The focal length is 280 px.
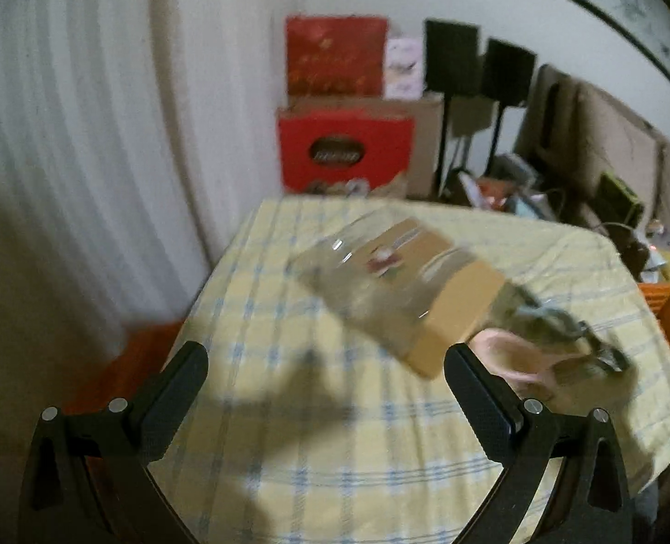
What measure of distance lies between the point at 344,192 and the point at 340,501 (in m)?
0.59

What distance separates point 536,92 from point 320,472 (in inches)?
51.04

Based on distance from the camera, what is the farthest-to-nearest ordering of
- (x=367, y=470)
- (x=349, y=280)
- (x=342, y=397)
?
(x=349, y=280) > (x=342, y=397) > (x=367, y=470)

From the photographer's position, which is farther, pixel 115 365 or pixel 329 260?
pixel 115 365

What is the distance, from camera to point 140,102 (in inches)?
7.75

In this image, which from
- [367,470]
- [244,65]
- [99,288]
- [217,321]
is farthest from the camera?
[244,65]

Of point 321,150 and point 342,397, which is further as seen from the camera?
point 321,150

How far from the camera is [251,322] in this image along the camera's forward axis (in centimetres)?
23.1

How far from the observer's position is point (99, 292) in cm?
27.2

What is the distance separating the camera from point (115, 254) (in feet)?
0.92

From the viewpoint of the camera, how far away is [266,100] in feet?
1.25

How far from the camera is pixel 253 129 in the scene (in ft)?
1.22

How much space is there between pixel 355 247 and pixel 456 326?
0.09 metres

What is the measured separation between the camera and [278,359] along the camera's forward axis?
20.6cm

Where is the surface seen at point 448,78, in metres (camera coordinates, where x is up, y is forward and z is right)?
(0.508, 0.581, 0.307)

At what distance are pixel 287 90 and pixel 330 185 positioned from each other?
0.25 metres

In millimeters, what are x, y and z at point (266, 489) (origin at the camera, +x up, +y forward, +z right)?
(-135, 134, -40)

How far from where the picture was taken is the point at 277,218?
1.125 feet

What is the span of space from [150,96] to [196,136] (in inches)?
2.85

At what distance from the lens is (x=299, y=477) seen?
0.14 m

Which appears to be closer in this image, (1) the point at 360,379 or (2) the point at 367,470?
(2) the point at 367,470

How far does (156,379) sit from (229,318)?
166mm

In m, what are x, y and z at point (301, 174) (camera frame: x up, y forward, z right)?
(0.211, 0.588, -0.072)
